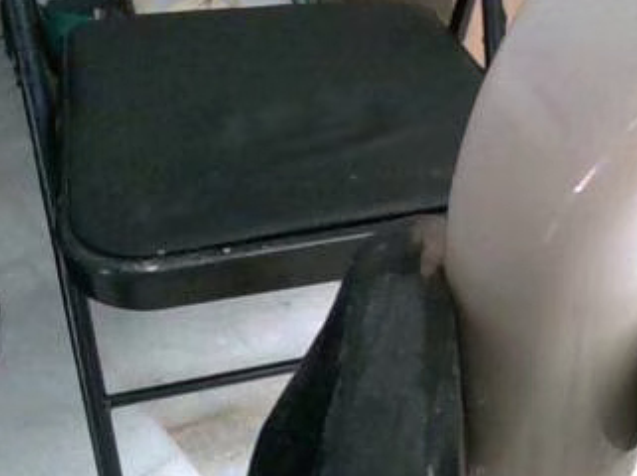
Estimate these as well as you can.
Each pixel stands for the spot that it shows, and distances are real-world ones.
The vector from point x=151, y=260 to point x=532, y=262 has a length of 49.8 centimetres.
By my estimate, point x=40, y=64 is 69.7 centimetres from the camera.
Point x=233, y=119 is at a depth of 66.9 centimetres.
Point x=197, y=183 is at a depth of 60.1 centimetres.
In camera coordinates, point x=151, y=260 has a depth of 54.6 centimetres.
The distance between the lens and point x=596, y=352 is 6.8 centimetres.
